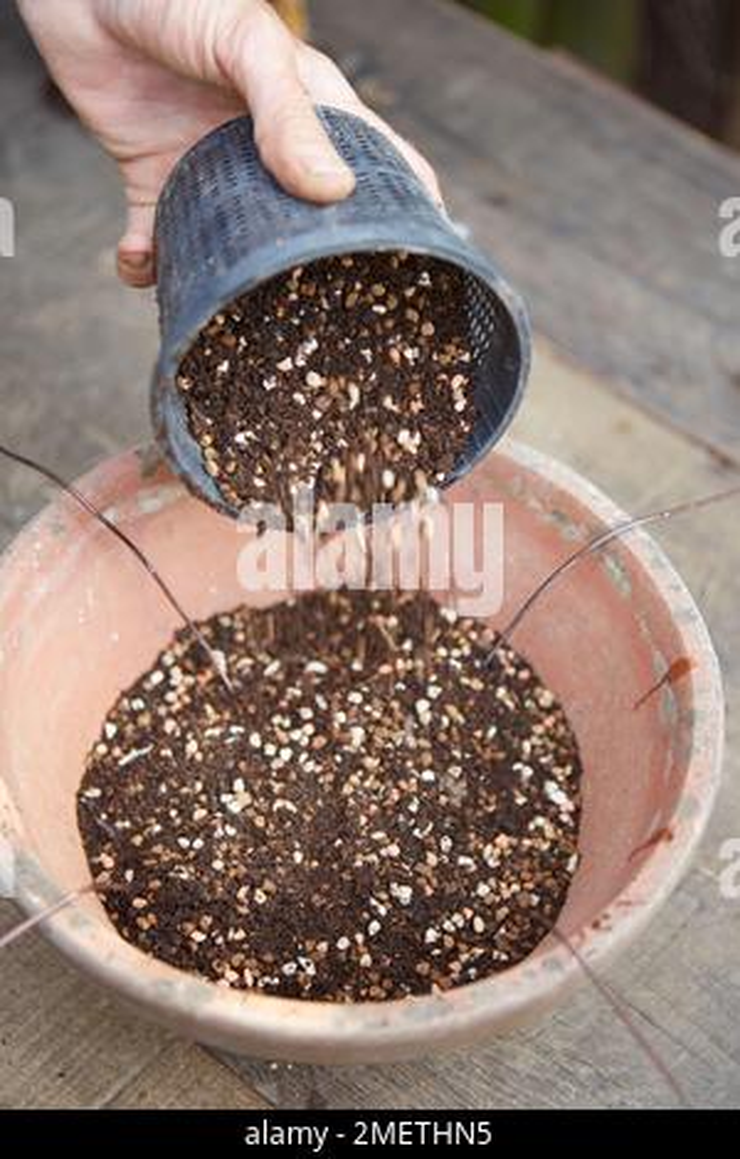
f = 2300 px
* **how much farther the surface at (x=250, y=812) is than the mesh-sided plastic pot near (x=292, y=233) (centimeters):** 11.1
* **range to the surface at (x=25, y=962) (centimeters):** 77.0
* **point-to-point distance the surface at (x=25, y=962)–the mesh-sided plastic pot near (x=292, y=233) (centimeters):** 27.0
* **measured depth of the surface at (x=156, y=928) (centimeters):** 73.4
